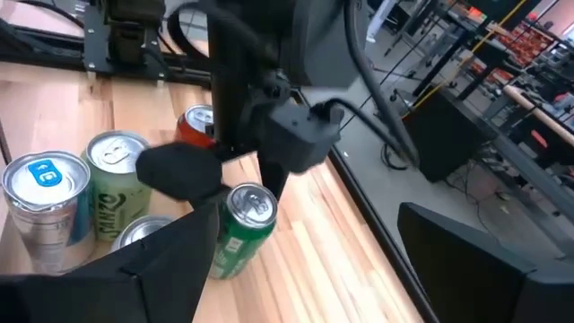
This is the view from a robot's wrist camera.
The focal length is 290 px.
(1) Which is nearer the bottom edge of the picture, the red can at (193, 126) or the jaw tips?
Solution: The jaw tips are closer to the bottom edge than the red can at (193, 126).
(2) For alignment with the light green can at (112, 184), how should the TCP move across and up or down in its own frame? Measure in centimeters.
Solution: In the gripper frame, pointing the fingers straight at the light green can at (112, 184) calls for a shift of 16.4 cm left and 5.2 cm down.
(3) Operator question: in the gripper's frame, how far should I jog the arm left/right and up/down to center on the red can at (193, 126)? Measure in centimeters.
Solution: Aligning the claw with the red can at (193, 126) in the gripper's frame takes 11.6 cm left and 2.1 cm down.
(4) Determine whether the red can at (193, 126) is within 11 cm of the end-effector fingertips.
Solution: No.
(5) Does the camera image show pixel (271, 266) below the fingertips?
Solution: Yes.
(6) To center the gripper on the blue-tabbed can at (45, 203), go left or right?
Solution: To reach the blue-tabbed can at (45, 203), the hand has to go left.
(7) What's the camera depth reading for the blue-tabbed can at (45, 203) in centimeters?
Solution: In this image, the depth of the blue-tabbed can at (45, 203) is roughly 20.7 cm.
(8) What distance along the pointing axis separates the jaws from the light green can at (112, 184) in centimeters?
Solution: In the gripper's forward direction, the gap from the tips to the light green can at (112, 184) measures 13.9 cm.
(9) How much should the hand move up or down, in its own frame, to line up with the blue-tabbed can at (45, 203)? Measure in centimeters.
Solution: For the arm to point straight at the blue-tabbed can at (45, 203), its up/down shift in the gripper's frame is 4.4 cm down.
